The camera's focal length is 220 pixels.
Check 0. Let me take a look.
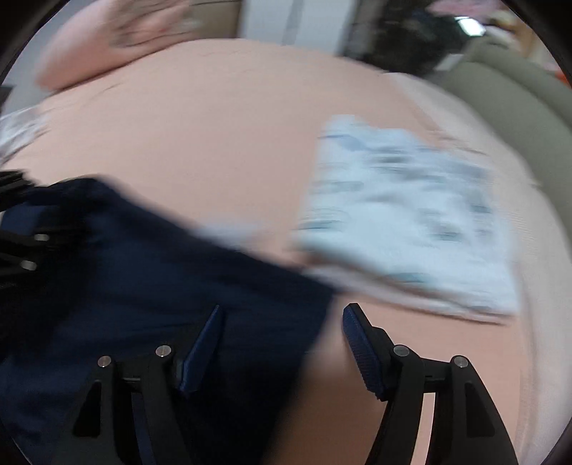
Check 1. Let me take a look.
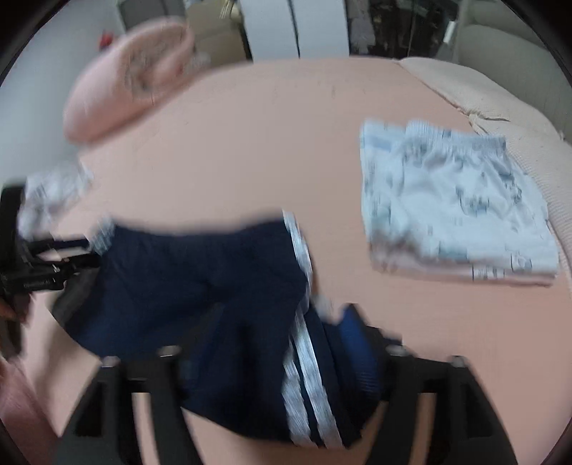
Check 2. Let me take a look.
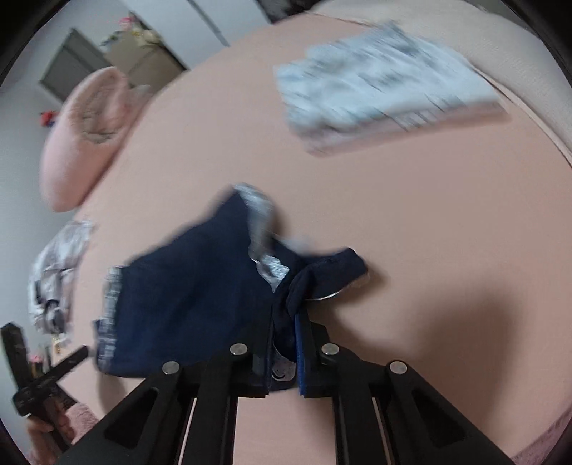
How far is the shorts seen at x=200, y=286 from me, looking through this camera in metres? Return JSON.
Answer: {"value_m": 0.148}
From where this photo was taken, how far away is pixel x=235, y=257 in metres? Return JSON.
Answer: {"value_m": 0.146}
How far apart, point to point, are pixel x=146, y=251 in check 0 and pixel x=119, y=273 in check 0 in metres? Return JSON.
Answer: {"value_m": 0.024}
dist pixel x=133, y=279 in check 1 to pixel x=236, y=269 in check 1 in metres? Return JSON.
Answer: {"value_m": 0.105}
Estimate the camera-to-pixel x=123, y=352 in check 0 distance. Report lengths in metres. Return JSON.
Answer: {"value_m": 0.092}
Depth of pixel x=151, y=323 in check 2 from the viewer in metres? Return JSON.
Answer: {"value_m": 0.151}
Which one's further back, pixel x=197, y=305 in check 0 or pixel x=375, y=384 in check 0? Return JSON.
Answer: {"value": "pixel x=197, y=305 in check 0"}
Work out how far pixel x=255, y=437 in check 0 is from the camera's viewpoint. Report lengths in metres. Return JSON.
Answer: {"value_m": 0.085}
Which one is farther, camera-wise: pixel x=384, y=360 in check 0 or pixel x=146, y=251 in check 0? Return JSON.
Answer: {"value": "pixel x=146, y=251 in check 0"}
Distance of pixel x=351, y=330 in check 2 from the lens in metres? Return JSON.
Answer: {"value_m": 0.128}
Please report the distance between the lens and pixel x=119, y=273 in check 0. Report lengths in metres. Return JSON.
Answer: {"value_m": 0.111}
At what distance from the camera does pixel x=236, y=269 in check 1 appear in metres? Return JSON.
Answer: {"value_m": 0.160}
